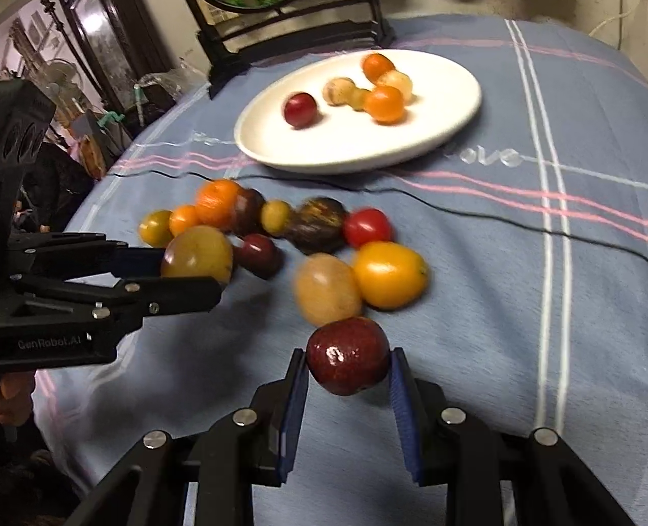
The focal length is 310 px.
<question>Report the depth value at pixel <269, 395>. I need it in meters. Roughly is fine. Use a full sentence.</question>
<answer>Pixel <269, 395> appears at a camera distance of 0.09 m.</answer>
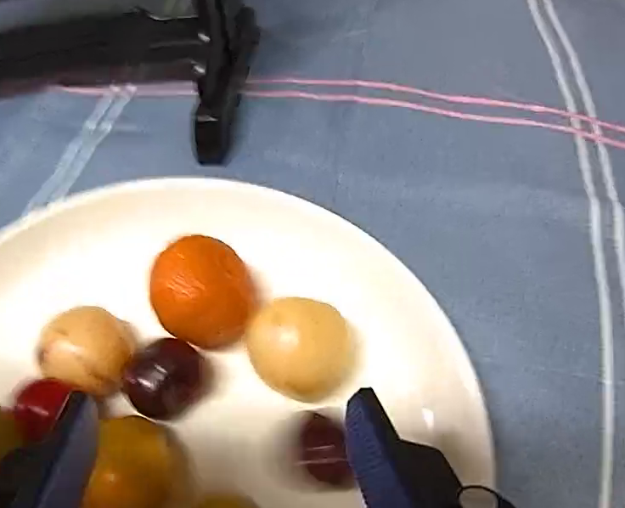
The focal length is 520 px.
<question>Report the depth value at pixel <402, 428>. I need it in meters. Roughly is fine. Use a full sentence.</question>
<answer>Pixel <402, 428> appears at a camera distance of 0.18 m.</answer>
